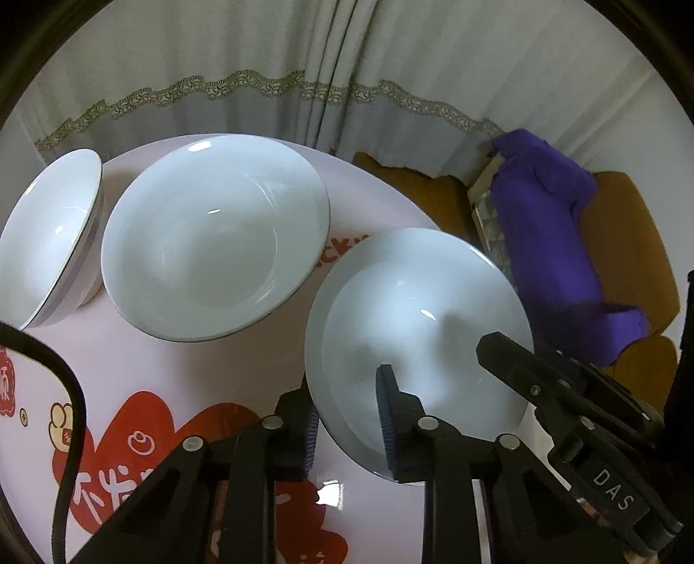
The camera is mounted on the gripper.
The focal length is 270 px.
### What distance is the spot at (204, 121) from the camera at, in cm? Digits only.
75.8

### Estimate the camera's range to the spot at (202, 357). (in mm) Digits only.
157

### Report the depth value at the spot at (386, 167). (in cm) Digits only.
114.0

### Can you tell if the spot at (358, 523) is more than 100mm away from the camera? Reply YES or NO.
YES.

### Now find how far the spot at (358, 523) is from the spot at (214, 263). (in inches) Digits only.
8.4

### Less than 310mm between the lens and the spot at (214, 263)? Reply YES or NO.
YES.

